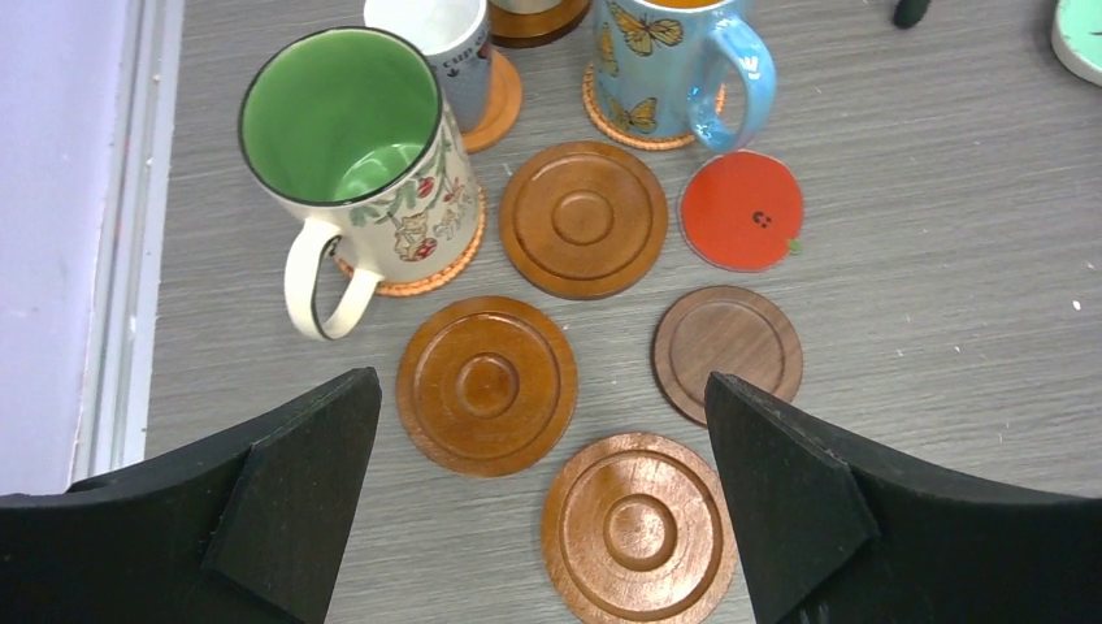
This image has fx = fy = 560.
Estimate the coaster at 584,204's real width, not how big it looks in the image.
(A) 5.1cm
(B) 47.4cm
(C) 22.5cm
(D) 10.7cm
D
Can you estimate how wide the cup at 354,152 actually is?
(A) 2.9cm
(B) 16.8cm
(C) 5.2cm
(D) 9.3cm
D
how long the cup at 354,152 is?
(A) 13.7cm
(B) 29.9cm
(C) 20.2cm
A
